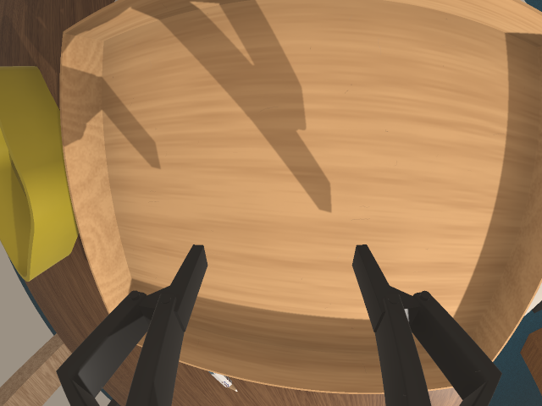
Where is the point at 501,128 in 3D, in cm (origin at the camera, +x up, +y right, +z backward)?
(4.5, 13.7, -10.0)

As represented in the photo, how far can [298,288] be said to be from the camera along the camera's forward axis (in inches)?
6.40

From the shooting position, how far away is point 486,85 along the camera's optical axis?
95 mm

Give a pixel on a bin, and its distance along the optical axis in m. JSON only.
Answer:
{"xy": [32, 161], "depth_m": 0.124}

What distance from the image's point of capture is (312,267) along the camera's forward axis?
6.10 inches

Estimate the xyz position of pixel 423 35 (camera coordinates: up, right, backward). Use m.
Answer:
(0.091, 0.082, -0.097)

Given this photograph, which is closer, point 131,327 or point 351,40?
point 131,327

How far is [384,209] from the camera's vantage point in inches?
5.25

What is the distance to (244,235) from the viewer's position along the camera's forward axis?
158mm

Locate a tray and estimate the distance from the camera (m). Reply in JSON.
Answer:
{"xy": [321, 168], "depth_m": 0.134}

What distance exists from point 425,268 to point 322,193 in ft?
0.284

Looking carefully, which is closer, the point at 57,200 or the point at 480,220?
the point at 480,220

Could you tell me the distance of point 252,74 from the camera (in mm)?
125

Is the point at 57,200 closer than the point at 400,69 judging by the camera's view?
No

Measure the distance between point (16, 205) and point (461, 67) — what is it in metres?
0.451

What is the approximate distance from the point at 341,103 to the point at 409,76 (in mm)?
41

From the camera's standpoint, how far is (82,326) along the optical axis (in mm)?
290

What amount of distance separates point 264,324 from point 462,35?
23.9 centimetres

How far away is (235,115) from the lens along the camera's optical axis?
13.5 cm
